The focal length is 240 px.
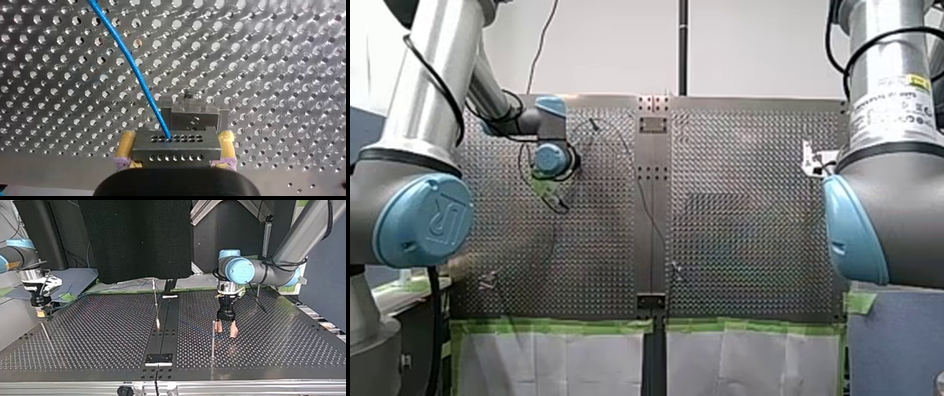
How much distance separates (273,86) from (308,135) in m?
0.08

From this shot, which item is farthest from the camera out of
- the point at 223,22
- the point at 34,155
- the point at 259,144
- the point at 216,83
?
the point at 34,155

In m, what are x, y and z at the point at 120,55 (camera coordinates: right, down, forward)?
(-0.056, -0.052, 0.258)

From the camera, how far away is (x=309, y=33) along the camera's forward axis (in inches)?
9.31

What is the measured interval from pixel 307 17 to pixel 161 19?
0.447 feet

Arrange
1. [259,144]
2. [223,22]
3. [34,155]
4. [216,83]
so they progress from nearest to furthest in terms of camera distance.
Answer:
[223,22]
[216,83]
[259,144]
[34,155]

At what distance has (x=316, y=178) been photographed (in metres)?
0.32

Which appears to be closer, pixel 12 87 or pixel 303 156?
pixel 12 87

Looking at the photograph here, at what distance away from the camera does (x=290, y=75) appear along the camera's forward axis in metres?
0.26

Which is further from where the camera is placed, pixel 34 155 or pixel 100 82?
pixel 34 155

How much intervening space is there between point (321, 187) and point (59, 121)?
35.0cm

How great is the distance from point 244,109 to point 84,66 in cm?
18.3

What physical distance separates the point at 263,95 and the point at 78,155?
0.25m

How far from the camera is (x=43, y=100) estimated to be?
0.29 metres

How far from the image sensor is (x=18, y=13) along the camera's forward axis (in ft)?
0.80

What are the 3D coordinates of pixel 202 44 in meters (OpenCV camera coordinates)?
(0.029, -0.061, 0.247)

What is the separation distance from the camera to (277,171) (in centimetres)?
31.8

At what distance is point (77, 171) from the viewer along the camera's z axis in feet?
1.12

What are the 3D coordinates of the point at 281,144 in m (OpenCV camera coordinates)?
(0.130, 0.048, 0.299)

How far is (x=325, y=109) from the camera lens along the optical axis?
273mm

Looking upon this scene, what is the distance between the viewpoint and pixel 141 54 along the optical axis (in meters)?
0.26

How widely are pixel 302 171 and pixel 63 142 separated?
30.9cm

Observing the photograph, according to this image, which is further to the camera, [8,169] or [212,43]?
[8,169]
